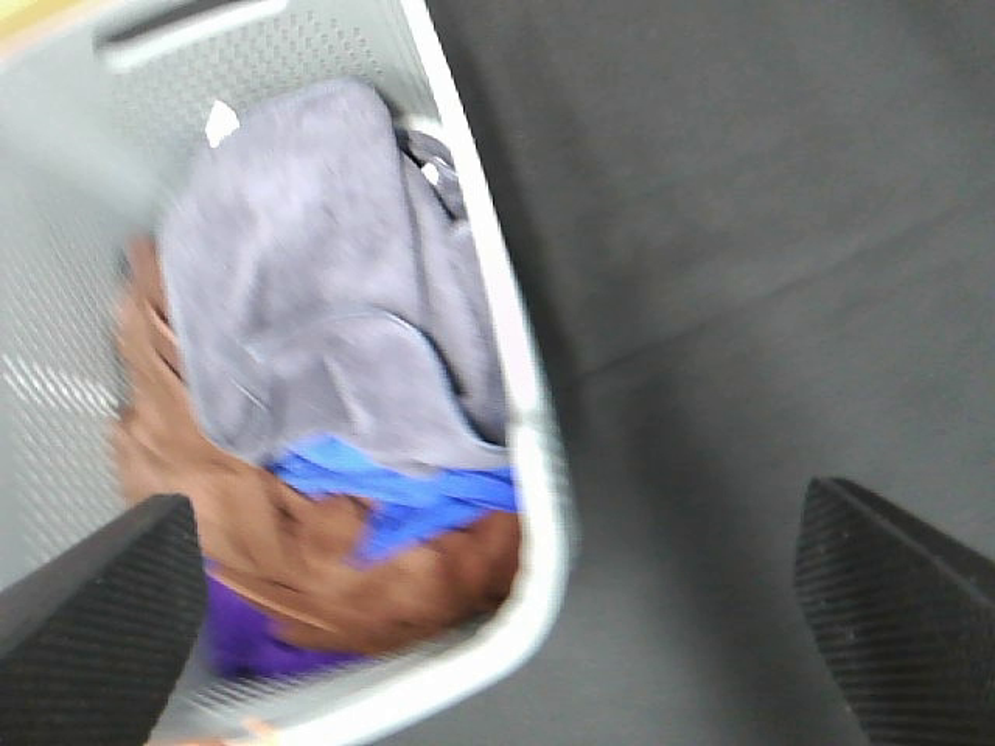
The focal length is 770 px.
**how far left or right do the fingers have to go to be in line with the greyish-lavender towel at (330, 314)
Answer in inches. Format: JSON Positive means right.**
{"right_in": -3.4}

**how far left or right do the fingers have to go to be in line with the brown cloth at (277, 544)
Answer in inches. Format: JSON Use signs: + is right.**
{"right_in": -4.6}

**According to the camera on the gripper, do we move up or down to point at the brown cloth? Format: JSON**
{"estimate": "down"}

